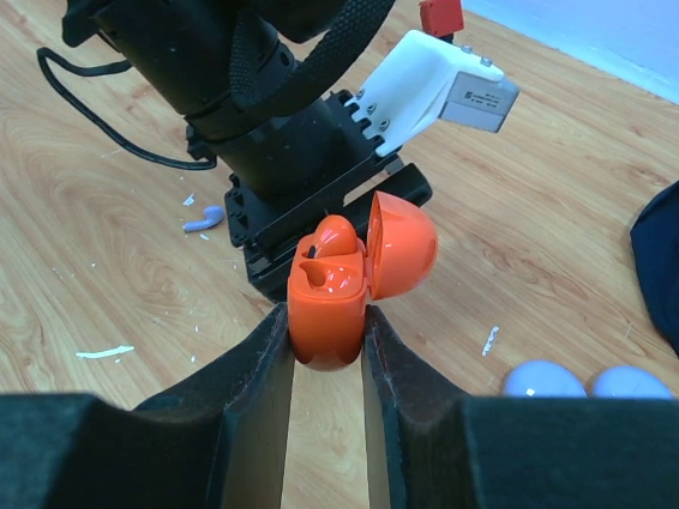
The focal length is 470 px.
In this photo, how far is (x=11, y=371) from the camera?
0.282 meters

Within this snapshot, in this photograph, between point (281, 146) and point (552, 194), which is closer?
point (281, 146)

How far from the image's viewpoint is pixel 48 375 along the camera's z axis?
282 mm

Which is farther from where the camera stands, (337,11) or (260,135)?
(260,135)

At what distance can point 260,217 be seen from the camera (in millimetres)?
229

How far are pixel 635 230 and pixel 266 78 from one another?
1.052ft

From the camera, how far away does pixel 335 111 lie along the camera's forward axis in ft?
0.799

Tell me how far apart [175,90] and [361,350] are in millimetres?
129

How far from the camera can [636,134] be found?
1.544 ft

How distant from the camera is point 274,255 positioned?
0.754 ft

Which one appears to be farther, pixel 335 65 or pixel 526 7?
pixel 526 7

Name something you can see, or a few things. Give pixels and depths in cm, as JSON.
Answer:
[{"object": "case lid", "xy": [401, 244], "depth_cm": 11.3}, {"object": "lilac earbud", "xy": [208, 222], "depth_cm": 35.7}, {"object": "orange-red charging case", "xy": [326, 295], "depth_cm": 11.4}]

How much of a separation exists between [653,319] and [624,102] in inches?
11.76

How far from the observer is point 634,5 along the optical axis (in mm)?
518

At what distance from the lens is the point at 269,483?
0.098 metres

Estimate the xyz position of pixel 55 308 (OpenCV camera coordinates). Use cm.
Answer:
(-18.8, 3.6, 31.0)

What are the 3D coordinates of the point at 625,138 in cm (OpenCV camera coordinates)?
(29.2, -11.9, 46.5)

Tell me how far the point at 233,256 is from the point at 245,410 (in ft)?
0.918
